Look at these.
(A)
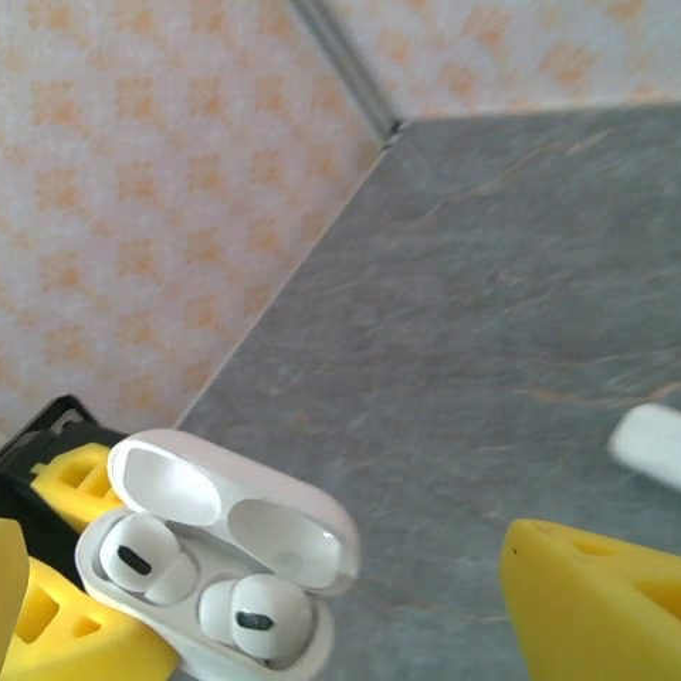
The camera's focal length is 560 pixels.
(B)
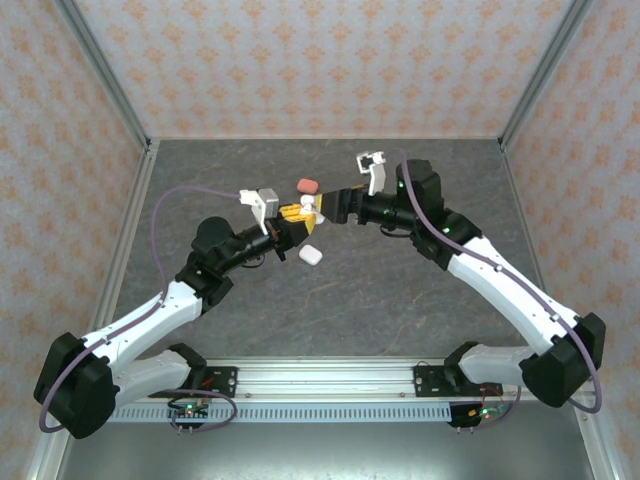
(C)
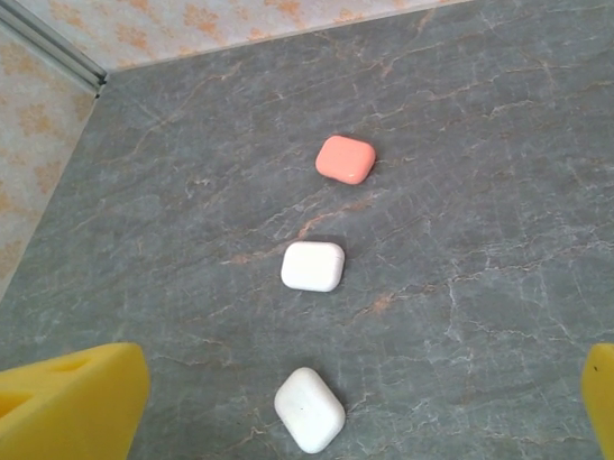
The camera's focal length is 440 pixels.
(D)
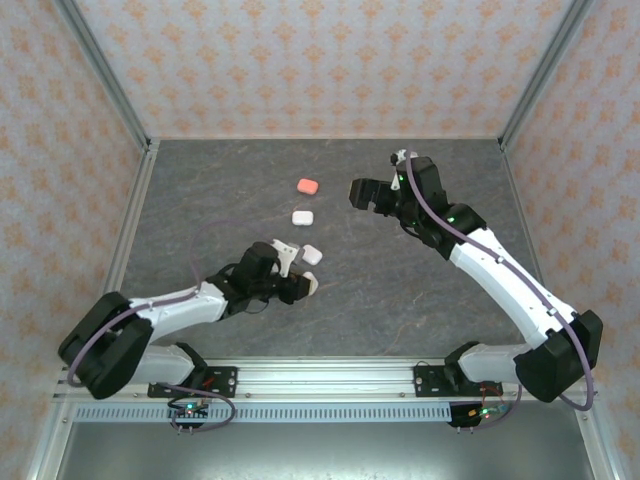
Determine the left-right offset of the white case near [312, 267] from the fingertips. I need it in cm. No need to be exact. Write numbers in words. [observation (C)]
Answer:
five centimetres to the left
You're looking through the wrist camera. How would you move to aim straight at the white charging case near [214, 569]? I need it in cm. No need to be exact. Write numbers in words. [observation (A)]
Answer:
one centimetre to the left, three centimetres down
